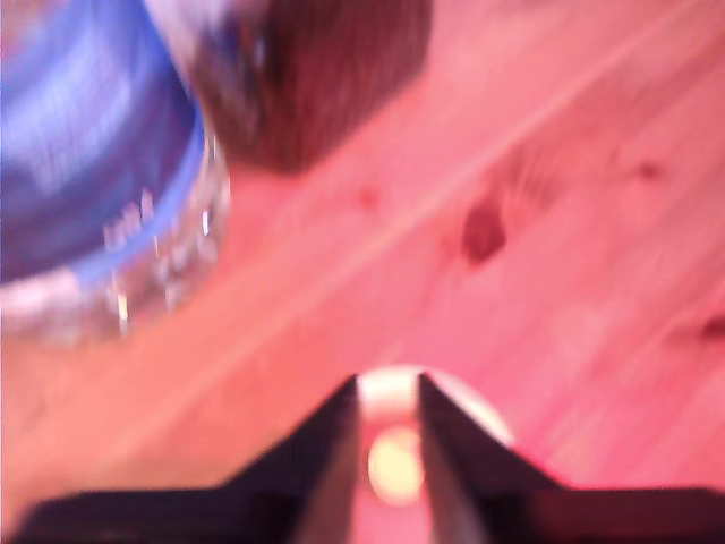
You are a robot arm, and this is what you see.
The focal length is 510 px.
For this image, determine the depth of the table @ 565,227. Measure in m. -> 0.295m.
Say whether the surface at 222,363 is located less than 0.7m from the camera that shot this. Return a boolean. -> True
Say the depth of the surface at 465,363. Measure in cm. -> 26.5cm.
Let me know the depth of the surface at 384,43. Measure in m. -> 0.290m.
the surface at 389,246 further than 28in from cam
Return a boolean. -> False
